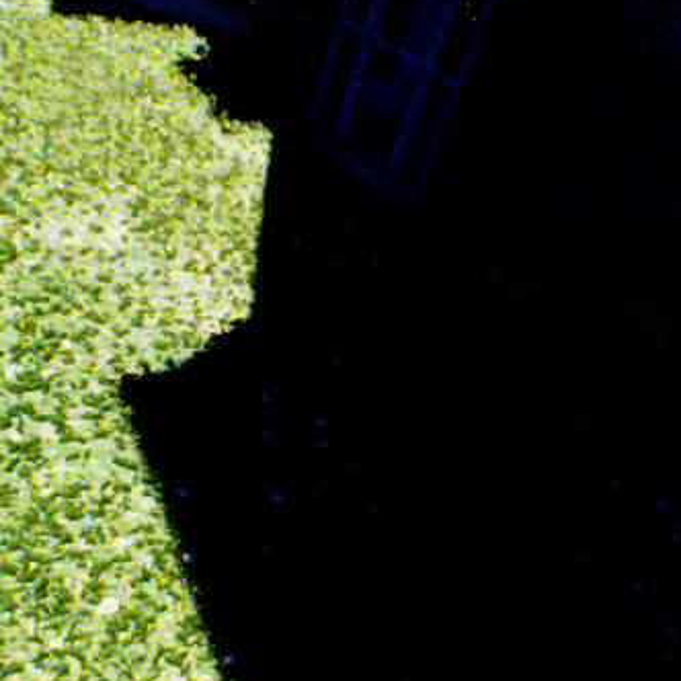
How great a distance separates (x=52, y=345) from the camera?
237 inches

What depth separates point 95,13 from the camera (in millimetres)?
14136

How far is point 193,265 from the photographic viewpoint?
24.3ft

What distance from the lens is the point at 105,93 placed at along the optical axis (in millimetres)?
11095

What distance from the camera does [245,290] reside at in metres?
7.17

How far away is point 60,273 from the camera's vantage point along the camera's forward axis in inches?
268

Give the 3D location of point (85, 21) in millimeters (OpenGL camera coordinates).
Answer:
(-4428, 5678, -13839)

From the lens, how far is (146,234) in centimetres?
773

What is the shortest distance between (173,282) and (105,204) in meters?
1.60

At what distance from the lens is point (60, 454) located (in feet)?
16.2

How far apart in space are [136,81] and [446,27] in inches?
214

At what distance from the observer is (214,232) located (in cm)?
827

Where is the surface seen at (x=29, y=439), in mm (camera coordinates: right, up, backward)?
(-2099, -742, -5007)

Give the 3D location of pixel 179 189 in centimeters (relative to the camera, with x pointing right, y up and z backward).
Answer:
(-189, 181, -901)

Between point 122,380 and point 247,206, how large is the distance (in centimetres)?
397

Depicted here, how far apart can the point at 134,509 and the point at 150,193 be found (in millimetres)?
4811

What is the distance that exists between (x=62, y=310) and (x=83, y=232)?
1.48 meters

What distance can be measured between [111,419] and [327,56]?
7710mm
